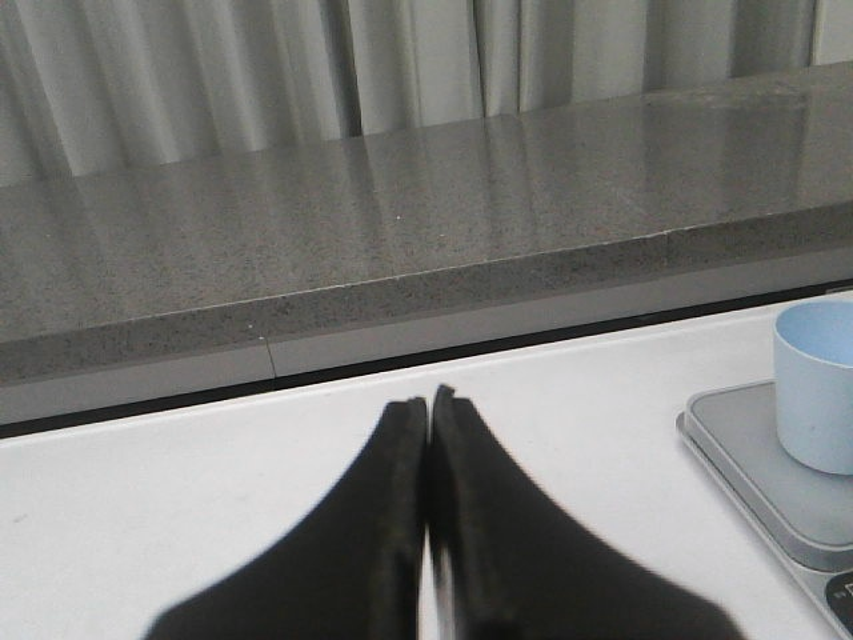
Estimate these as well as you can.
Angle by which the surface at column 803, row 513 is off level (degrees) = 3
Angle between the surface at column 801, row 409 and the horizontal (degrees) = 79
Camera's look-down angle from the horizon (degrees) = 28
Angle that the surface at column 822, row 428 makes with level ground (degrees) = 80
